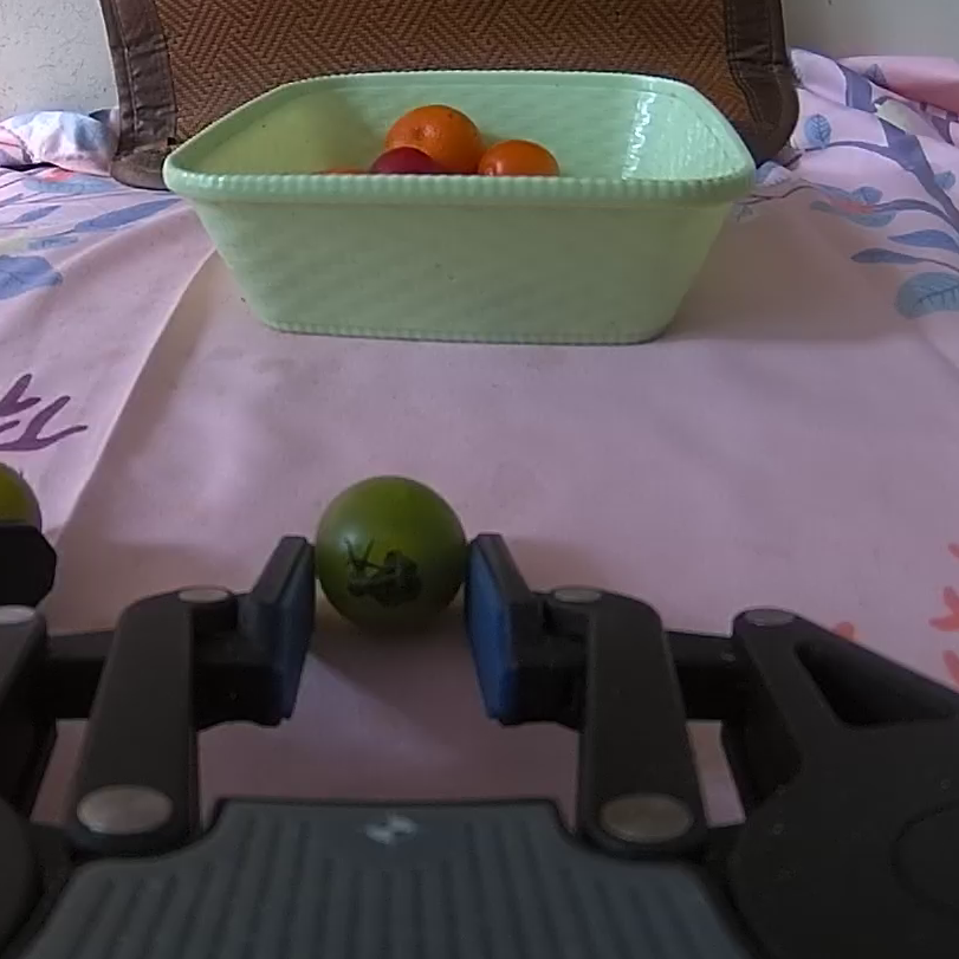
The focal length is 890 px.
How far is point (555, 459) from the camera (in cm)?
20.5
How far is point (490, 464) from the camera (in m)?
0.21
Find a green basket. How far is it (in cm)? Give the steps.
Location: (477, 266)
Opposite edges: (184, 201), (731, 210)
Span in the image = sqrt((731 - 184)^2 + (210 - 201)^2) = 547 px
Physical span: about 15.0 cm
Distance from the camera = focal length * physical span / span in the image = 890 * 15.0 / 547 = 24.4 cm
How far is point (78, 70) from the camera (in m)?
0.52
